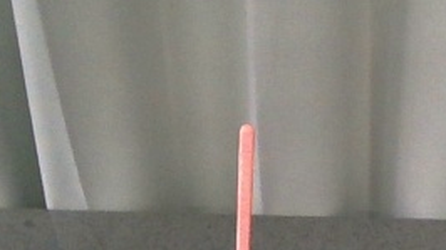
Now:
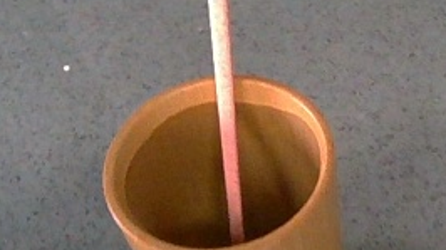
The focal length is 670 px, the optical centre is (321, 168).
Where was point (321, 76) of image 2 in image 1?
out of view
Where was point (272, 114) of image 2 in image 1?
out of view
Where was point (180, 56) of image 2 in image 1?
out of view
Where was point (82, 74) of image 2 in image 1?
out of view
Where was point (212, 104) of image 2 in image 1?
out of view
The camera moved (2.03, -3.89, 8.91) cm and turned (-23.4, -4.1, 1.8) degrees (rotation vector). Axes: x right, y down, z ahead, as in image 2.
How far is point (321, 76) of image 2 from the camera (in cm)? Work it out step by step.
In image 1: out of view, so can't triangulate
Depth ≈ 43.2 cm
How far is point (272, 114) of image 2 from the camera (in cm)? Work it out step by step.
In image 1: out of view, so can't triangulate
Depth ≈ 25.6 cm
